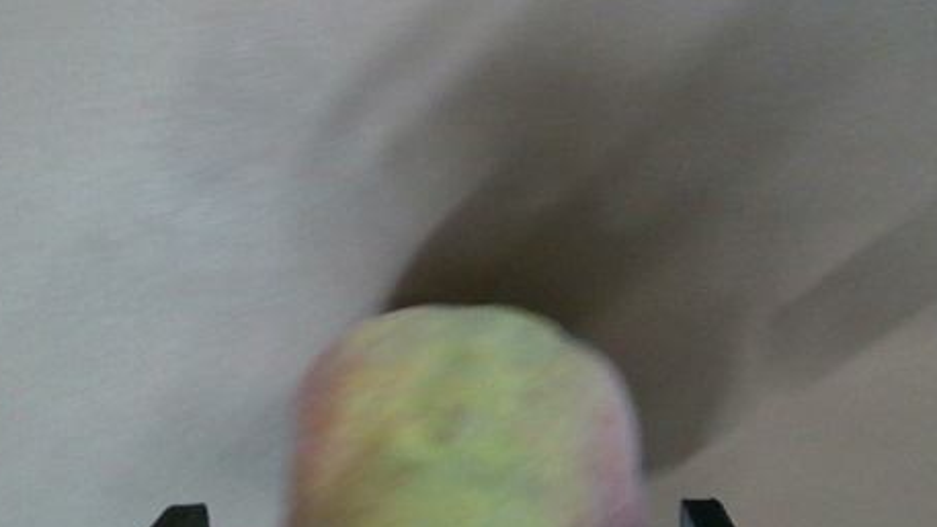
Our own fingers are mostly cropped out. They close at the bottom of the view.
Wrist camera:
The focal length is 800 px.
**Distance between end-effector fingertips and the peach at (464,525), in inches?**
About 1.2 in.

